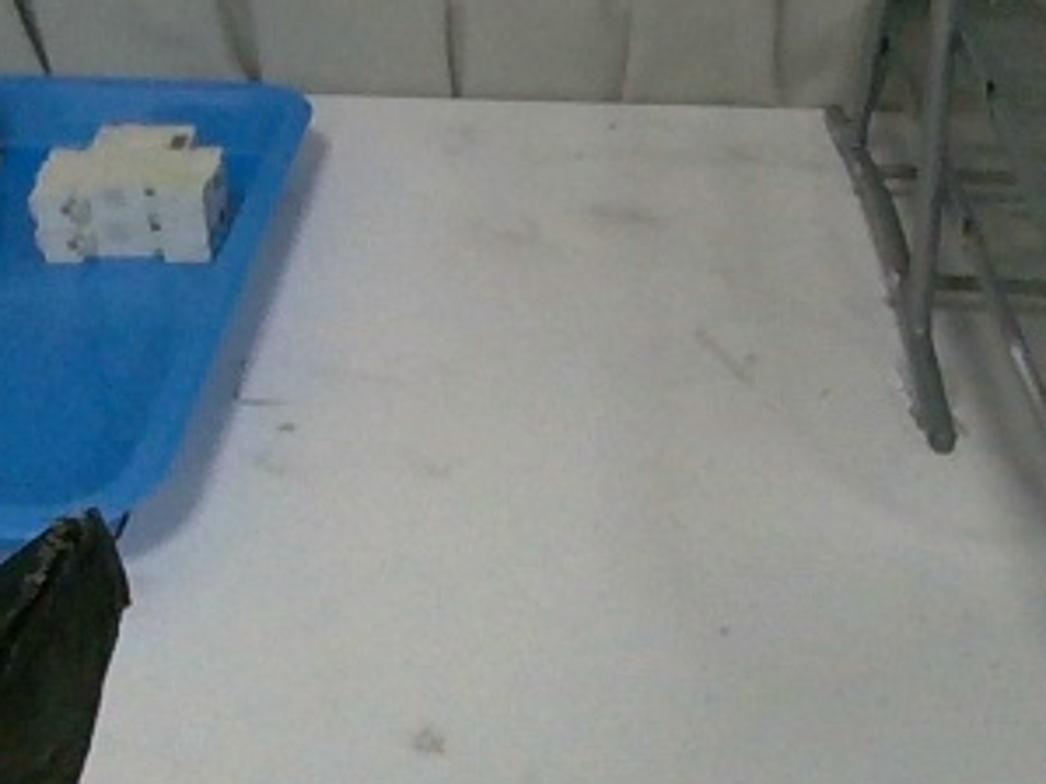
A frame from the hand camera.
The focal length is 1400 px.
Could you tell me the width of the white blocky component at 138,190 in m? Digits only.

0.080

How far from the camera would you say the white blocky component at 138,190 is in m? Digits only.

0.586

